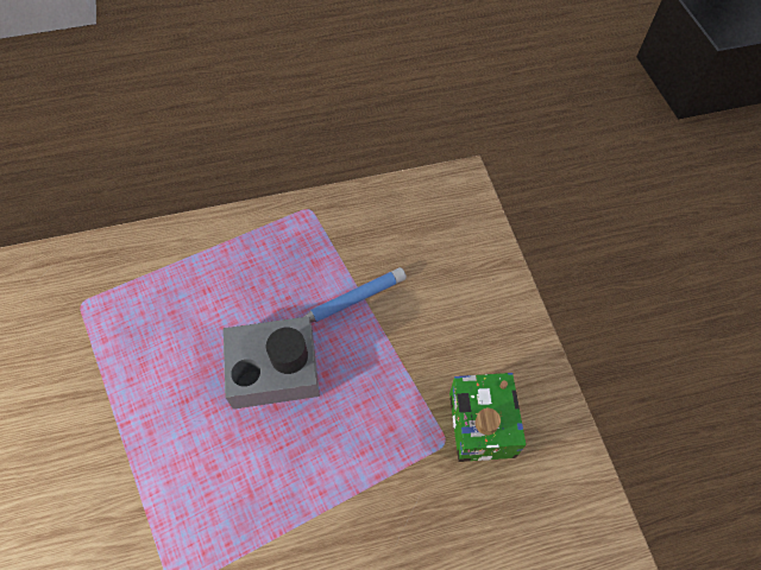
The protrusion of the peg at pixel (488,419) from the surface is 14 millimeters.
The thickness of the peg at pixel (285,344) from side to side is 39 millimeters.
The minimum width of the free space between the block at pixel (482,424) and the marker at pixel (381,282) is 143 millimeters.
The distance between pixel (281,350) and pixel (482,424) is 208 millimeters.
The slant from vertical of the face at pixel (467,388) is 90°.
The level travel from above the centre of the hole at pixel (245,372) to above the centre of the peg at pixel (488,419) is 248 millimeters.
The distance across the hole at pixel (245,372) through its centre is 30 millimeters.
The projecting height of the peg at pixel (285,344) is 29 millimeters.
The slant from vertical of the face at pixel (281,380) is 89°.
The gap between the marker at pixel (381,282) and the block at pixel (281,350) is 6 millimeters.
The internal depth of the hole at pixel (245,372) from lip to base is 35 millimeters.
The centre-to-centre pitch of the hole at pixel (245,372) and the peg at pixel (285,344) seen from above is 47 millimeters.
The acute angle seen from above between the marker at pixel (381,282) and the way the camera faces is 61°.
